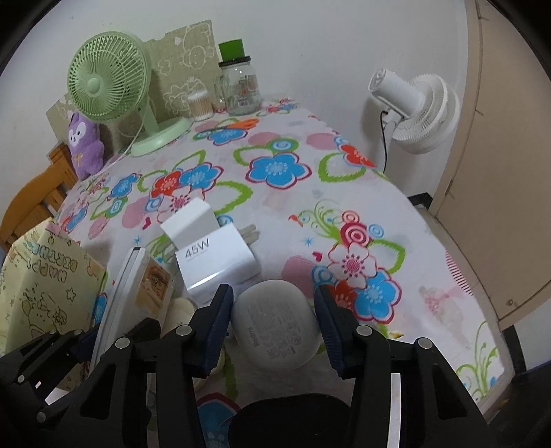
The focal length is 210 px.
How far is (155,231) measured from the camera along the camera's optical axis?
0.223 meters

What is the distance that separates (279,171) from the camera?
25.7 cm

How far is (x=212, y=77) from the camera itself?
44.4 centimetres

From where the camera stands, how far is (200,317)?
0.085 m

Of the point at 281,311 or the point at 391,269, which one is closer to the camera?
the point at 281,311

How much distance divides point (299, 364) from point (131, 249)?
0.134 m

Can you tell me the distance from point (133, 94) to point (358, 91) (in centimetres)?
65.7

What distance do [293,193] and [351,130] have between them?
60.9cm

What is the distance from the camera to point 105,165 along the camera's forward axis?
1.448ft

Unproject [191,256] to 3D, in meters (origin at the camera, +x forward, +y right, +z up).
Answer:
(0.158, -0.065, -0.016)

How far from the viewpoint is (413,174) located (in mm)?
913

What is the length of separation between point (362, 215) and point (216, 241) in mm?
138

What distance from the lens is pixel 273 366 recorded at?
0.311 feet

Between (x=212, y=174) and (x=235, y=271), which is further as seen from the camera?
(x=212, y=174)

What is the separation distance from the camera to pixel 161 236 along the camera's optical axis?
0.708 feet

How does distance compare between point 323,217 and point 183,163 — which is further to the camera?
point 183,163

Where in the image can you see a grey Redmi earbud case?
[276, 324]

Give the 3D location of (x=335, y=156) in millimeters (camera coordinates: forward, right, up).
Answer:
(265, 84, 107)
